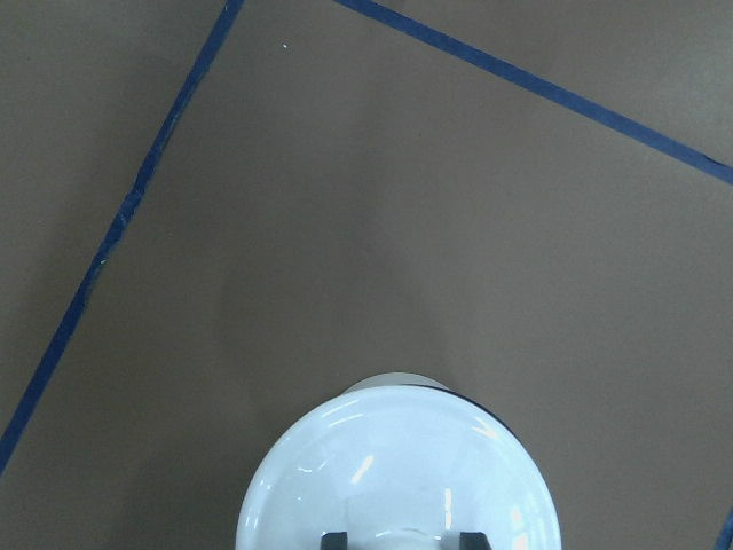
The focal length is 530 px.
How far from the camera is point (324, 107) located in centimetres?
32.4

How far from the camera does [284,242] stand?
1.049ft

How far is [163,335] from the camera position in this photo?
318 mm

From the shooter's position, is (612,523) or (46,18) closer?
(612,523)

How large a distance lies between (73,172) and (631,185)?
0.338 m

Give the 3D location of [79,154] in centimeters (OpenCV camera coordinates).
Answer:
(-17.6, -7.6, 32.6)

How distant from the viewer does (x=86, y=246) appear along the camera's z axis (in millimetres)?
322

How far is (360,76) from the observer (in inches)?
12.80

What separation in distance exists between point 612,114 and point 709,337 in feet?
0.474

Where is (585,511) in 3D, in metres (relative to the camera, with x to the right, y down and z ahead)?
(0.128, 0.136, 0.309)

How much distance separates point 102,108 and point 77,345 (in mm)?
146

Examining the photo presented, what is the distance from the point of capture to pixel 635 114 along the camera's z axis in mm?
320

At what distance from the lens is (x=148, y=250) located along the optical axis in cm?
32.1

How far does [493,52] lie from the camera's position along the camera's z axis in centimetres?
32.4

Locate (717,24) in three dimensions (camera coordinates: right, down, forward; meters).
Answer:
(0.215, -0.155, 0.323)

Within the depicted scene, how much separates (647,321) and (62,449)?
0.355 m

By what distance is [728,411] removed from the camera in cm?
31.0

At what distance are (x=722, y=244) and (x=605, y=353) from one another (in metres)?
0.095

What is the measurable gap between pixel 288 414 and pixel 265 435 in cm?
1.9
